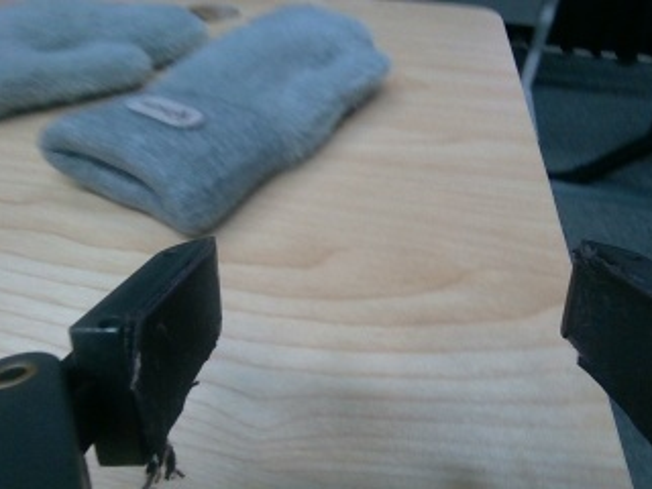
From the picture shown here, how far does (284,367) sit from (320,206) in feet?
0.262

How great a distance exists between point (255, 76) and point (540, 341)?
0.606ft

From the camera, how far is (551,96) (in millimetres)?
1438

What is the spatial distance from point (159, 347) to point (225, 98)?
0.161 meters

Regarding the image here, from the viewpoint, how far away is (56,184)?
0.207 meters

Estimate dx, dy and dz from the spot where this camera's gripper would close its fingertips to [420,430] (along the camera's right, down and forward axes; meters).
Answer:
(0.013, 0.047, 0.013)

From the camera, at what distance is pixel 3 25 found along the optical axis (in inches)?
9.99

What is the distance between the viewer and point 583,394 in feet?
0.431

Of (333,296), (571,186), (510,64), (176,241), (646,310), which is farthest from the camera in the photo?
(571,186)

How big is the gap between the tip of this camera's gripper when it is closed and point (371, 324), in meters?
0.044

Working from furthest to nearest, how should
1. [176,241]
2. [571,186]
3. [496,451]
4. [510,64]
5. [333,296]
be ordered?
1. [571,186]
2. [510,64]
3. [176,241]
4. [333,296]
5. [496,451]

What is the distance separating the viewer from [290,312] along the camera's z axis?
0.507 feet

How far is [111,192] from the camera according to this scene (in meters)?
0.190

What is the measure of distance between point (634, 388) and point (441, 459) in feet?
0.200

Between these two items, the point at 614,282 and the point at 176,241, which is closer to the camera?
the point at 614,282

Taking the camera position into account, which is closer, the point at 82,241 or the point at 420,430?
the point at 420,430

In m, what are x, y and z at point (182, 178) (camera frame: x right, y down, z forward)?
(-0.054, -0.025, 0.169)

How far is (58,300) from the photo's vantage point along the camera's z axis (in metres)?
0.158

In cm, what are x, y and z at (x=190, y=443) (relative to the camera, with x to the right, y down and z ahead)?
(-3.7, 5.4, 12.2)

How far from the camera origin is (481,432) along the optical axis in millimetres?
123

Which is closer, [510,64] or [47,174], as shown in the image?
[47,174]

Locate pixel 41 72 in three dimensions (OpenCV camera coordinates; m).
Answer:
(-0.152, -0.092, 0.243)

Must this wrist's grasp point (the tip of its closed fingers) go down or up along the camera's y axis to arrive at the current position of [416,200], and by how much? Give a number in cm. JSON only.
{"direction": "up", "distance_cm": 2.6}

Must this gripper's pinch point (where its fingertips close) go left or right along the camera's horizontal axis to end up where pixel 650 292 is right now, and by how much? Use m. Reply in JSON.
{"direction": "right", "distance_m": 0.038}

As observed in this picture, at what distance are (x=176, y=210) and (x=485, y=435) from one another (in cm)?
13.0

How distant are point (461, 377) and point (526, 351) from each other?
0.026 m

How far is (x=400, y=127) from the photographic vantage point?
0.813 ft
